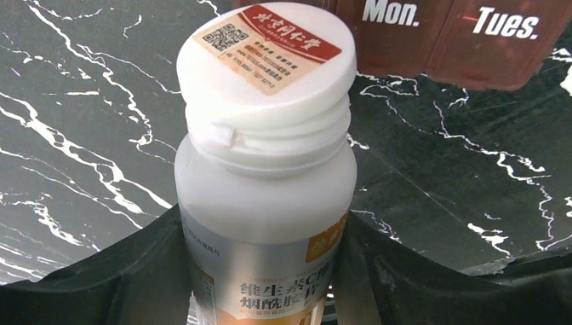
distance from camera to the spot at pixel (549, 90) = 13.3 centimeters.
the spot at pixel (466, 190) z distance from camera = 18.1 centimeters.
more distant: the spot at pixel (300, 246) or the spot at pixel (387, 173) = The spot at pixel (387, 173).
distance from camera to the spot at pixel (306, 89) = 7.0 centimeters.
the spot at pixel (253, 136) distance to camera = 7.5 centimeters.
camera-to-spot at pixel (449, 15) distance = 9.5 centimeters.
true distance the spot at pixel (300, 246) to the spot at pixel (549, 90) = 10.9 centimeters.
